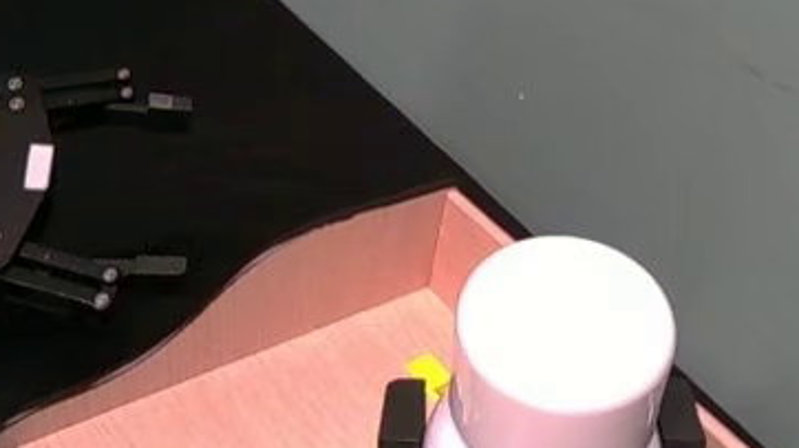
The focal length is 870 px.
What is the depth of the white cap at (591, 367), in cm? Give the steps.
Actual size ≈ 3.2 cm
Edges: (455, 354), (668, 375)
Size in the image = √((668 − 455)² + (375 − 354)²) = 214 px
Depth = focal length × actual size ÷ size in the image = 870 × 3.2 ÷ 214 = 13.0 cm
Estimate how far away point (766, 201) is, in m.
0.442
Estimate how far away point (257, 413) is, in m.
0.317
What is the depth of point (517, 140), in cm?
59.3
